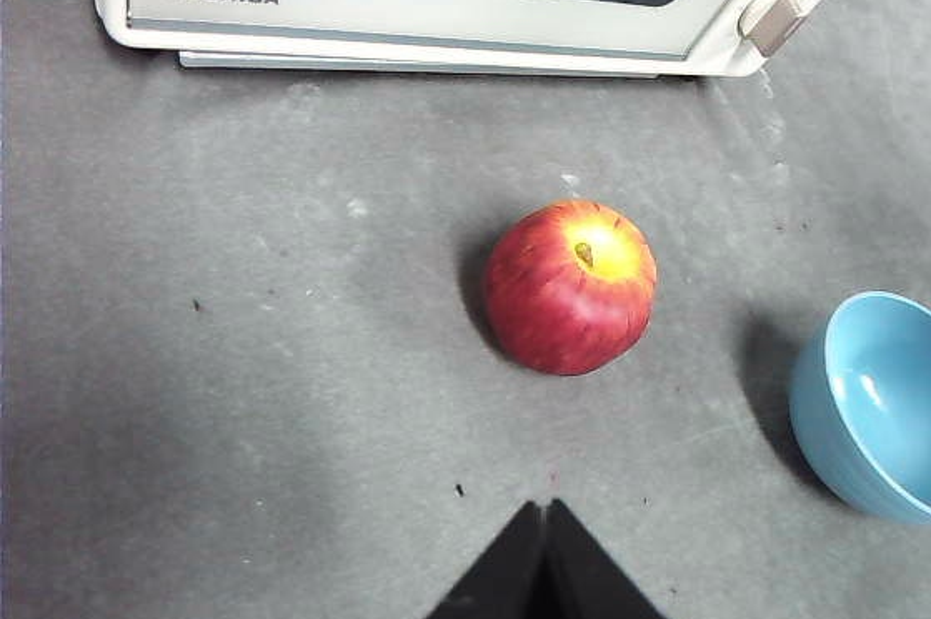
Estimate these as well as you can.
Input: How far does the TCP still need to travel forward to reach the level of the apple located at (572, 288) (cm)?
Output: 18.3 centimeters
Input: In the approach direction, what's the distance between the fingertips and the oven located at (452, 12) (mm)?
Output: 280 millimeters
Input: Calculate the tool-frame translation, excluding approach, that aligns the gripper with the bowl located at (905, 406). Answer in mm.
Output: 200 millimeters to the right; 114 millimeters down
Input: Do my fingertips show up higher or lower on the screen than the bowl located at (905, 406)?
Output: Lower
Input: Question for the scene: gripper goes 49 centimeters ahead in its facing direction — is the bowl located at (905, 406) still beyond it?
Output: No
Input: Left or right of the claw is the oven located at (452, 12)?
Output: Left
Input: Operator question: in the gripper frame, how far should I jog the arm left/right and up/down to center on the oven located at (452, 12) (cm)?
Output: 4.4 centimeters to the left; 9.0 centimeters up
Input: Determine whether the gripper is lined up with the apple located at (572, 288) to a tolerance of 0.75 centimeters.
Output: No
